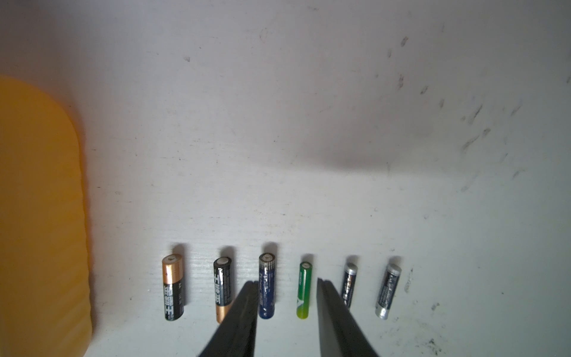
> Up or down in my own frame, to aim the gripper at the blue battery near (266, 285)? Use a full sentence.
In the gripper's own frame, pointing straight at the blue battery near (266, 285) requires the gripper to move down.
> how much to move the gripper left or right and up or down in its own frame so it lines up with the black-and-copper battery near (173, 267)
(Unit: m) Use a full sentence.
The in-plane displacement from the gripper axis to the black-and-copper battery near (173, 267) amounts to 0.087 m to the left and 0.039 m down.
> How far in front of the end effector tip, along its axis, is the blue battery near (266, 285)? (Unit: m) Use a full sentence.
Moving straight along its axis, the tool tip reaches the level of the blue battery near (266, 285) after 0.041 m.
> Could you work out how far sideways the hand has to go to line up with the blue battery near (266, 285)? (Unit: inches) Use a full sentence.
The off-center distance of the blue battery near (266, 285) from the gripper centerline is 0.6 in to the left.
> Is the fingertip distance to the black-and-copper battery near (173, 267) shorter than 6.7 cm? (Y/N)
N
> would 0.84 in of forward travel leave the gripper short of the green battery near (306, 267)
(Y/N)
Y
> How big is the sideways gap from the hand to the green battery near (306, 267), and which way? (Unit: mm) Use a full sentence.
Lining my fingers up with the green battery near (306, 267) takes a sideways move of 16 mm to the right.
